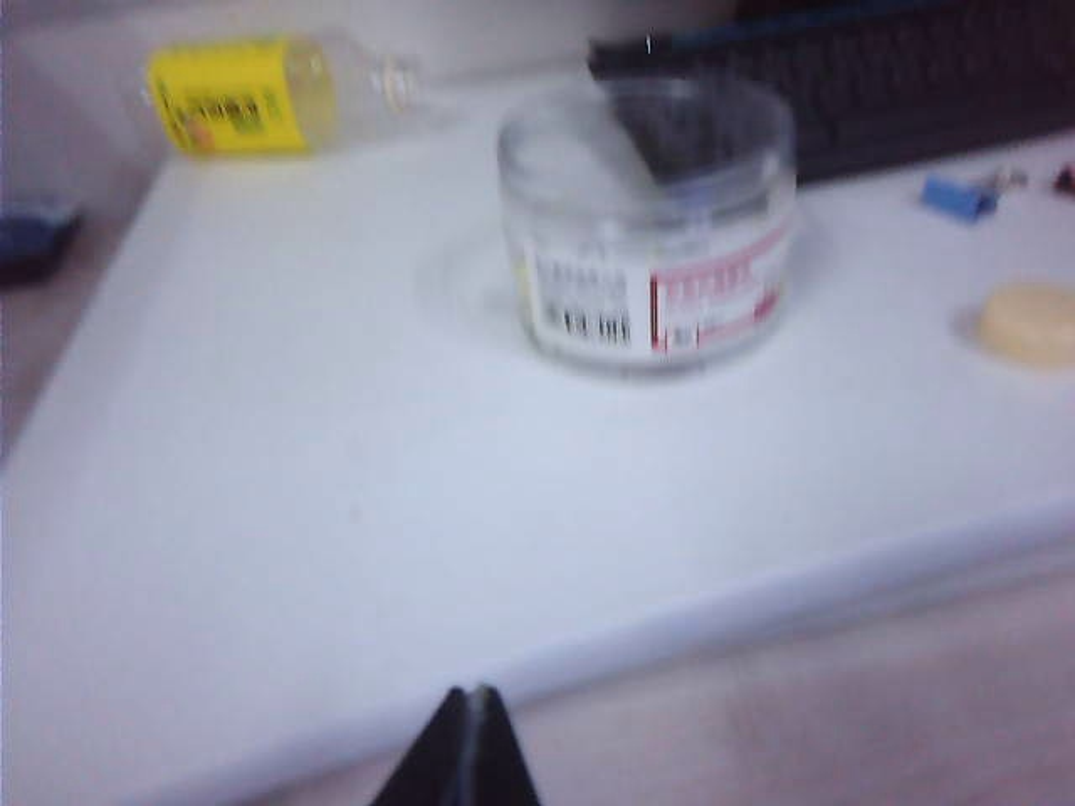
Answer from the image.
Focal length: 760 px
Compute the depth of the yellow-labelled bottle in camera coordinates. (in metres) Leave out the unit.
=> 0.42
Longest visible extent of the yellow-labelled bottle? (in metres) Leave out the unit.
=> 0.15
